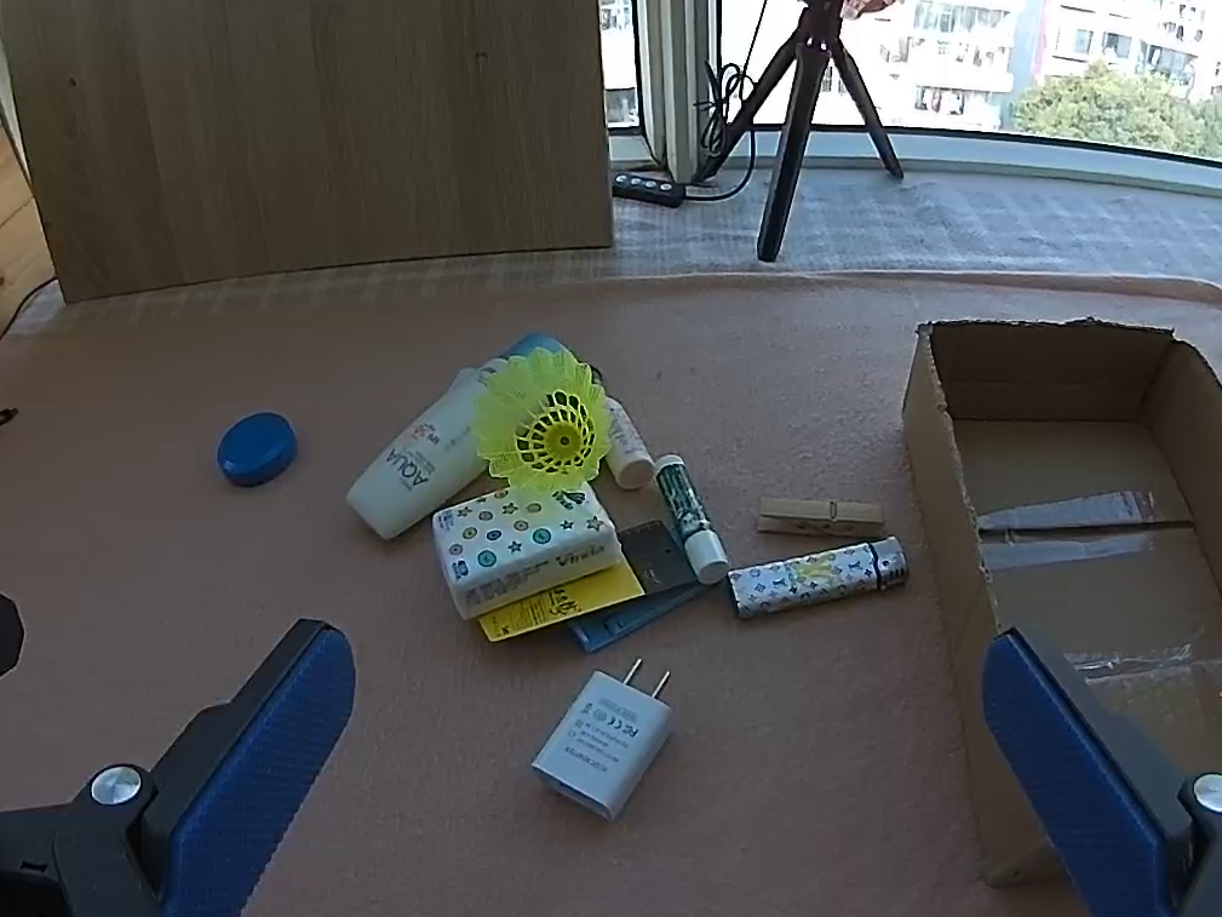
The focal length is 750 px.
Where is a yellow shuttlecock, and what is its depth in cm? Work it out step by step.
Pixel: (544, 423)
Endpoints: (521, 355), (562, 490)
Apparent span = sqrt((562 - 521)^2 + (490 - 355)^2) = 141 px
Real span: about 6.3 cm
Distance from the camera = focal length * real span / apparent span = 750 * 6.3 / 141 = 33.5 cm
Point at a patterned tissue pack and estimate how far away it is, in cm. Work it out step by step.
Pixel: (523, 544)
Endpoints: (442, 569), (606, 511)
Apparent span = sqrt((606 - 442)^2 + (569 - 511)^2) = 174 px
Real span: about 7.0 cm
Distance from the camera = focal length * real span / apparent span = 750 * 7.0 / 174 = 30.2 cm
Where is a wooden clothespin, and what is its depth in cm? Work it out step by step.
Pixel: (820, 514)
Endpoints: (758, 515), (885, 521)
Apparent span = sqrt((885 - 758)^2 + (521 - 515)^2) = 127 px
Real span: about 5.7 cm
Distance from the camera = focal length * real span / apparent span = 750 * 5.7 / 127 = 33.7 cm
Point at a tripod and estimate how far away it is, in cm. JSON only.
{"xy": [805, 73], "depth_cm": 46.4}
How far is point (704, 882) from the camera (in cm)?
22.1
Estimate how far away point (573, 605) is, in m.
0.29
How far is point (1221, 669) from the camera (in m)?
0.25
